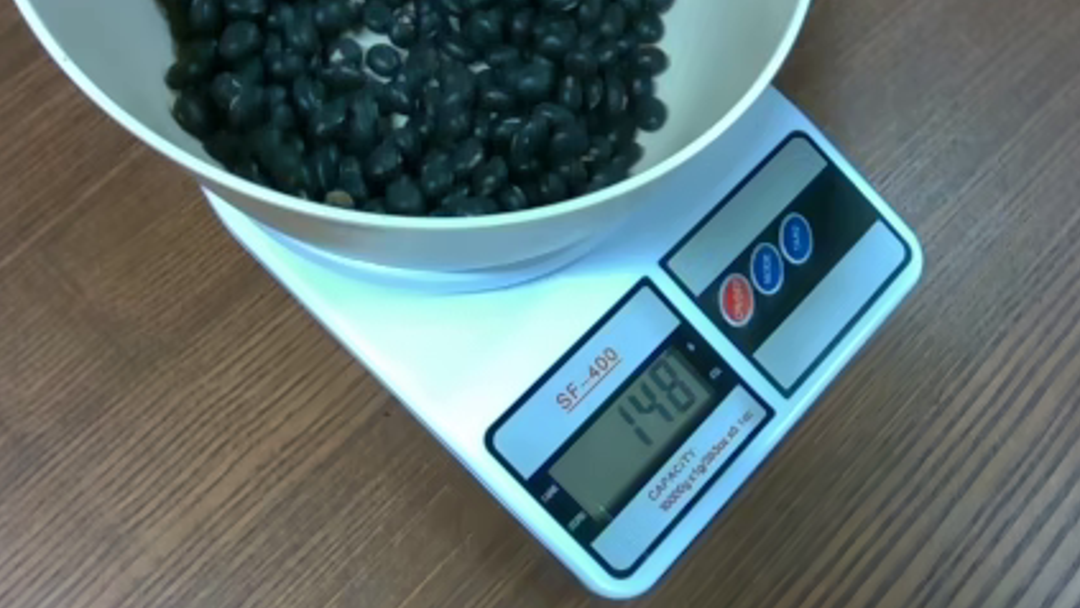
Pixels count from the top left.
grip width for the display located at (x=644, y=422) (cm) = 2.1
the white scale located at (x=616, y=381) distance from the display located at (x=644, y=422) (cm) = 1.4
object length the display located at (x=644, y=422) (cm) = 5.1
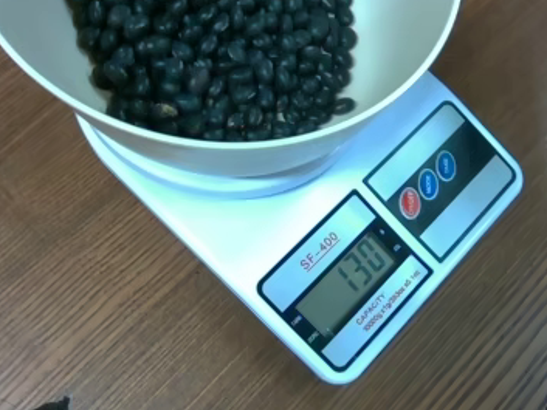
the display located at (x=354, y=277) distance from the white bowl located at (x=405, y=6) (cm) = 12.1
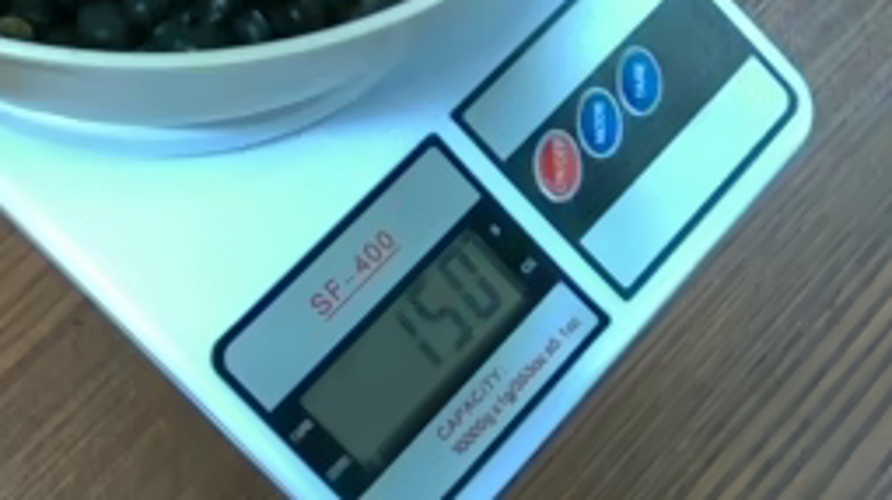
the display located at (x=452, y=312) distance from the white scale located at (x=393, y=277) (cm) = 1.5
